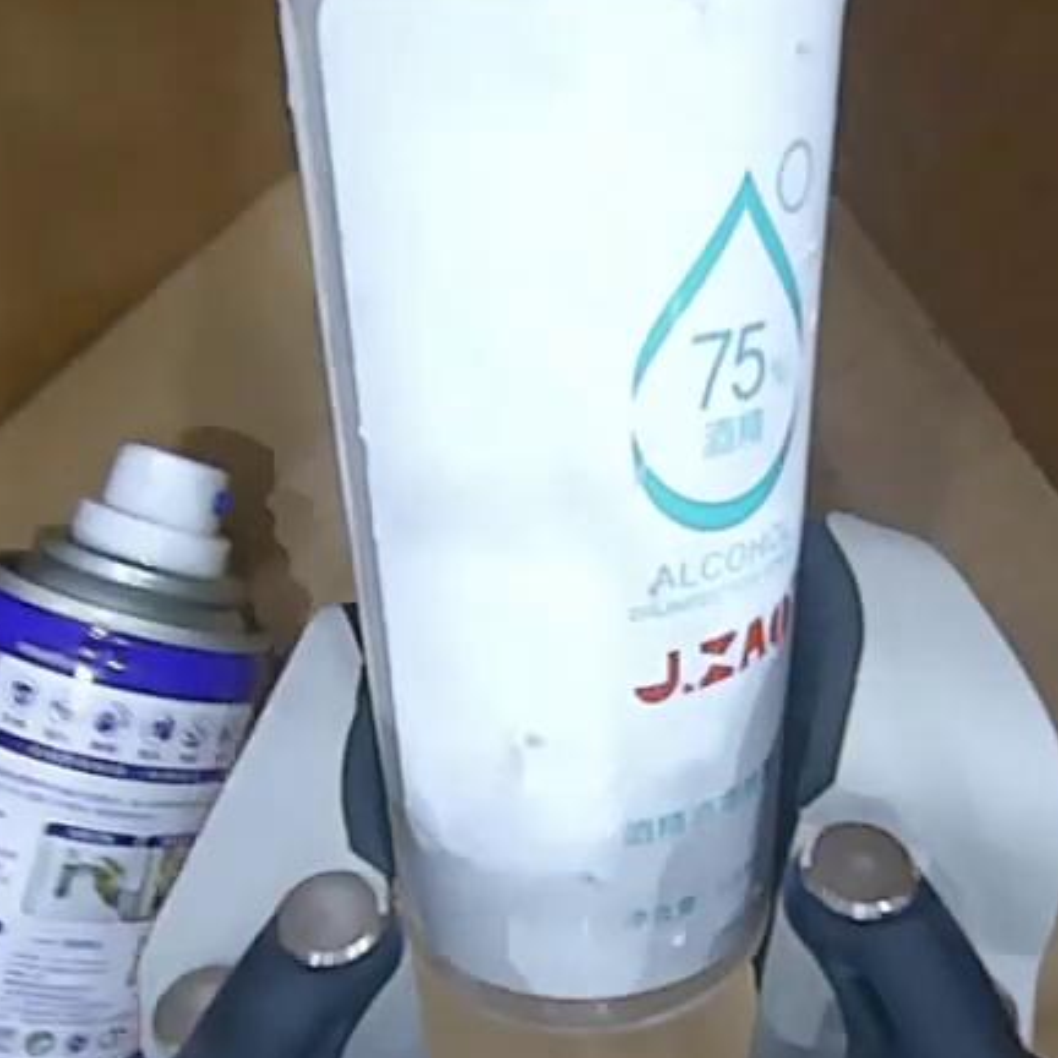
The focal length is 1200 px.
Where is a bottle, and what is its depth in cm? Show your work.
Pixel: (569, 304)
Edges: (295, 139), (836, 139)
Apparent size = 836 − 295 = 541 px
Actual size ≈ 3.6 cm
Distance = focal length × actual size / apparent size = 1200 × 3.6 / 541 = 8.0 cm
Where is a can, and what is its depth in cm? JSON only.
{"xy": [40, 843], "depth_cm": 16.3}
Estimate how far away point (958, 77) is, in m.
0.144
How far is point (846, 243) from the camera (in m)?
0.204
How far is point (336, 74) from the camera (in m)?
0.074
